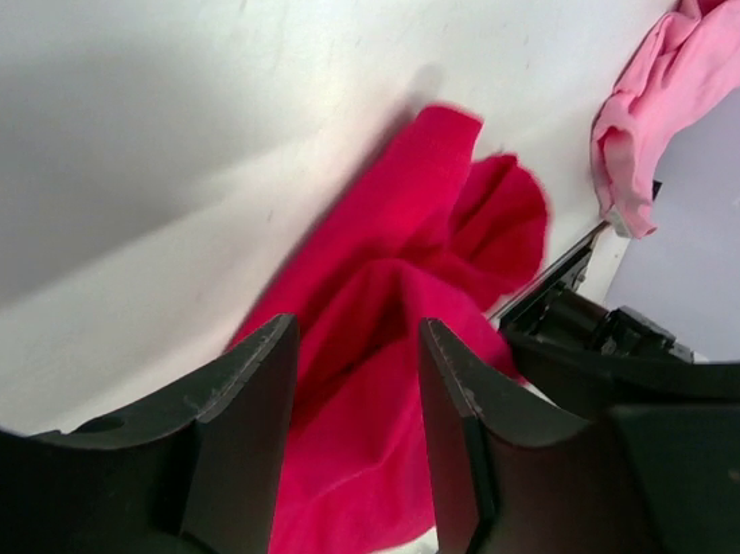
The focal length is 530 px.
Operator check: the cloth at x=435, y=234 left or right of TCP? Answer in a sentence. -> For alignment with the cloth at x=435, y=234, the direction of travel is right.
Ignoring left-right and up-down, how far ahead of the fingers along the gripper's axis is the cloth at x=435, y=234? A rough figure will do. Answer in a sentence. -> Counting only the direction the gripper points, the cloth at x=435, y=234 is ahead of the jaw tips by 92 millimeters.
